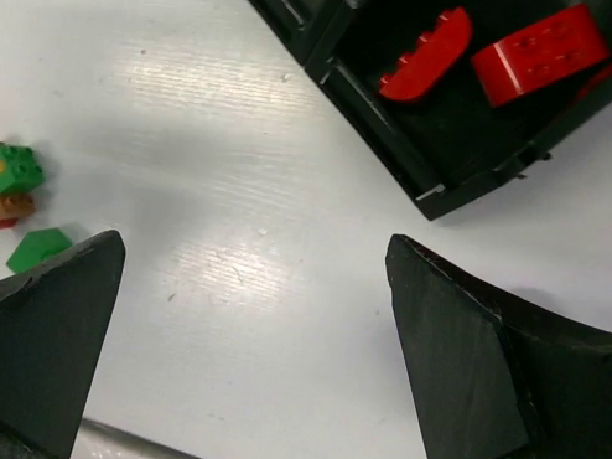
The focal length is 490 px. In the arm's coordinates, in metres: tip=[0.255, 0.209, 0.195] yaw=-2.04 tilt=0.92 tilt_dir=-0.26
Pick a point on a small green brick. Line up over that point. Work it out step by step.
Small green brick: at (43, 243)
Where the gripper would land: (337, 218)
Offset right in the picture ≈ -0.204 m
Offset up in the picture ≈ -0.019 m
Picture right, in the arm's axes = (cos(yaw), sin(yaw)) = (cos(-2.04), sin(-2.04)) = (-0.452, -0.892)
Picture up, in the arm's axes = (-sin(yaw), cos(yaw)) = (0.892, -0.452)
Move = offset right · picture right + offset up · picture up = -0.204 · (-0.452, -0.892) + (-0.019) · (0.892, -0.452) = (0.075, 0.191) m
Goal = tip + move = (0.255, 0.209) + (0.075, 0.191) = (0.330, 0.400) m
Length of the move = √(0.075² + 0.191²) = 0.205 m
Lined up before moving (within 0.02 m)? 0.205 ≥ 0.02, so no
